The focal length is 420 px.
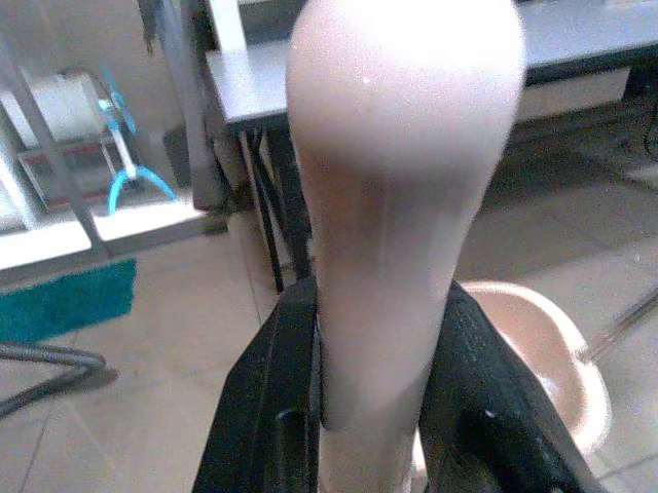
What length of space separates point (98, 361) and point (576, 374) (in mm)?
897

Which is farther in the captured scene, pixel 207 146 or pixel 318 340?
pixel 207 146

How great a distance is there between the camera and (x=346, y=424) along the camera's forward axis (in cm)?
7.6

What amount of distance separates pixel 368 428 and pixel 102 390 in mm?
1085

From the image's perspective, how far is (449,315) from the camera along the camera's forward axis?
0.232 ft

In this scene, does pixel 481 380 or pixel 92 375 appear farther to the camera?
pixel 92 375

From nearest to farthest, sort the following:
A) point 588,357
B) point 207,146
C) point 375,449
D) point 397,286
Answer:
point 397,286 < point 375,449 < point 588,357 < point 207,146

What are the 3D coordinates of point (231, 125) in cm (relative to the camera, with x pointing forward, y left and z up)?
(44.7, 10.8, 12.6)

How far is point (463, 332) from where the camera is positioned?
0.220 feet

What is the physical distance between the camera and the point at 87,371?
0.988m

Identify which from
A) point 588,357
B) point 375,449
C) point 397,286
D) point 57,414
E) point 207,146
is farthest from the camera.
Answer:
point 207,146

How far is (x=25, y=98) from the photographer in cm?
118.9

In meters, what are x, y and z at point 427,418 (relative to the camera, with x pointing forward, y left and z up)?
(0.072, -0.016, -0.030)

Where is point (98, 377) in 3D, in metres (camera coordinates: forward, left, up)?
(0.998, 0.561, -0.317)

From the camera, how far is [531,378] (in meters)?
0.062

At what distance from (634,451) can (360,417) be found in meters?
0.917

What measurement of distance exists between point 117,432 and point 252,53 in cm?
82.7

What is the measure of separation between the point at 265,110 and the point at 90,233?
119.7 cm

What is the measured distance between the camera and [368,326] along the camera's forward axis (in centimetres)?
6.1

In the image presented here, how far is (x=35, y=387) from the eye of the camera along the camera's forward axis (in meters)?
0.958

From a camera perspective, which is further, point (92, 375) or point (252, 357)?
point (92, 375)

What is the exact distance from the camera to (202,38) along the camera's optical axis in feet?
3.657

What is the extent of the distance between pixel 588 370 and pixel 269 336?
0.529 m
